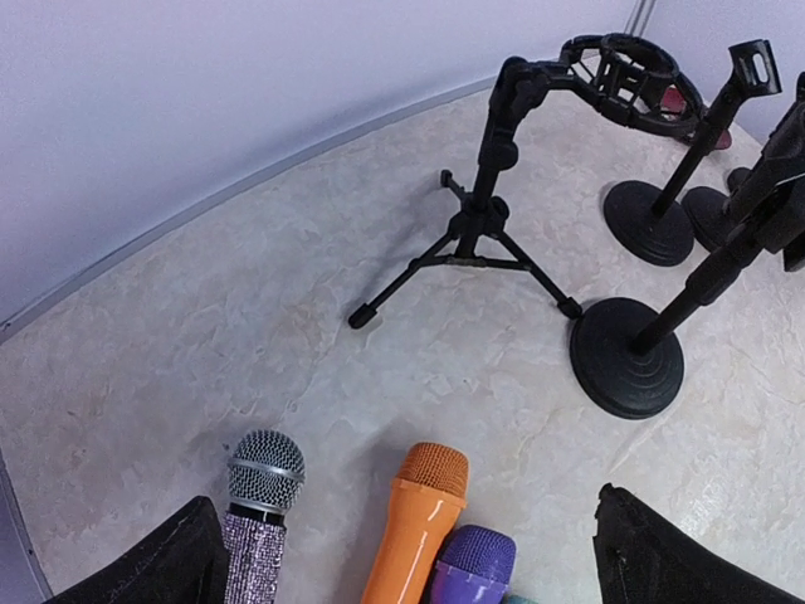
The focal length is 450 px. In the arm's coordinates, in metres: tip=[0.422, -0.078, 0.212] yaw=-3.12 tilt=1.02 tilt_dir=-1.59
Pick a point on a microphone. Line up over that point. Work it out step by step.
Microphone: at (267, 464)
Spot straight below the gripper: (391, 542)
Offset right in the image ≈ -0.073 m
Offset up in the image ≈ 0.043 m
Image right, in the arm's axes = (cos(yaw), sin(yaw)) = (cos(-3.12), sin(-3.12)) = (-1.000, -0.022)
Image up, in the arm's axes = (-sin(yaw), cos(yaw)) = (0.022, -1.000)
Move = offset right × image right + offset up × image up = -0.073 × (-1.000, -0.022) + 0.043 × (0.022, -1.000) = (0.074, -0.041) m
Goal = tip + move = (0.422, -0.078) + (0.074, -0.041) = (0.496, -0.119) m
Distance to move = √(0.074² + (-0.041)²) = 0.085 m
Lined up before the move (within 0.02 m)? 0.085 ≥ 0.02, so no
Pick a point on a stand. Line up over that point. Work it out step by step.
Stand: at (644, 217)
Spot straight below the gripper: (391, 542)
Offset right in the image ≈ 0.265 m
Offset up in the image ≈ 0.284 m
Image right, in the arm's axes = (cos(yaw), sin(yaw)) = (cos(-3.12), sin(-3.12)) = (-1.000, -0.022)
Image up, in the arm's axes = (-sin(yaw), cos(yaw)) = (0.022, -1.000)
Move = offset right × image right + offset up × image up = 0.265 × (-1.000, -0.022) + 0.284 × (0.022, -1.000) = (-0.259, -0.290) m
Goal = tip + move = (0.422, -0.078) + (-0.259, -0.290) = (0.163, -0.368) m
Distance to move = √((-0.259)² + (-0.290)²) = 0.389 m
Lined up before the move (within 0.02 m)? 0.389 ≥ 0.02, so no
